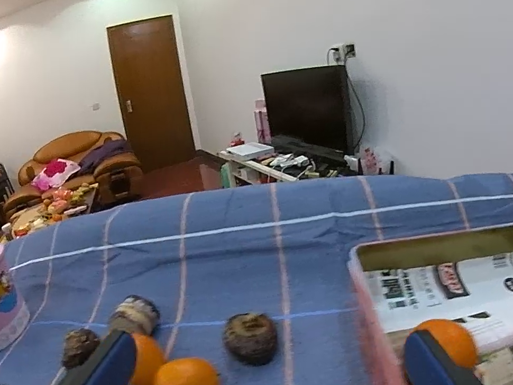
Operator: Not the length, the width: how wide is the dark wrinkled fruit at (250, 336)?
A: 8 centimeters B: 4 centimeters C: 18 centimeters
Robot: B: 4 centimeters
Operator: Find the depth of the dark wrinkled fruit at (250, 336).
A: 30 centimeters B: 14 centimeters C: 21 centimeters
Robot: C: 21 centimeters
